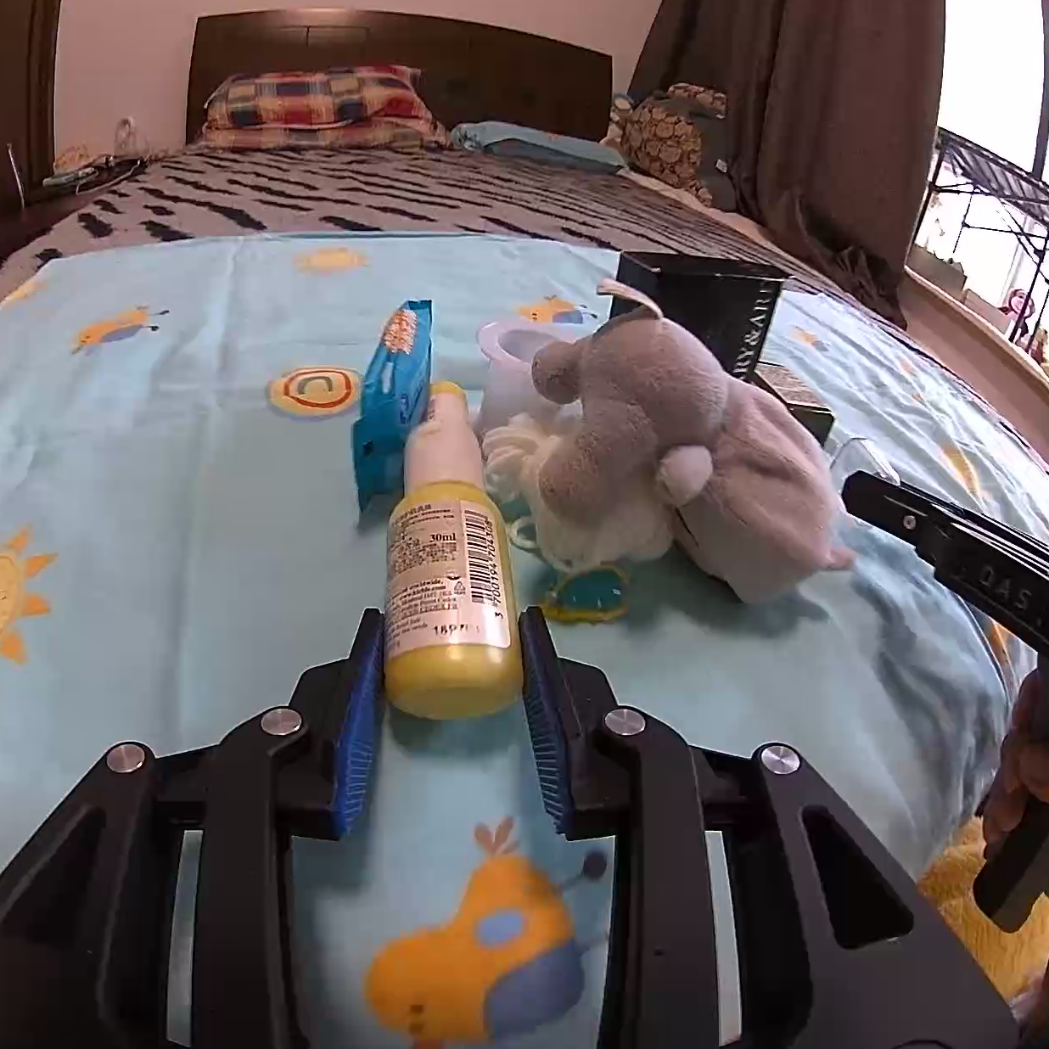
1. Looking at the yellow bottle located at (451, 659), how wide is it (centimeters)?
3
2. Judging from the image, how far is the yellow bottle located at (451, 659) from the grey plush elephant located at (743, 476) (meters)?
0.09
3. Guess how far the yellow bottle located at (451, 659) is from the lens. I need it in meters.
0.10
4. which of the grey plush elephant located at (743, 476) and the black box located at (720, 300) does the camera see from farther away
black box
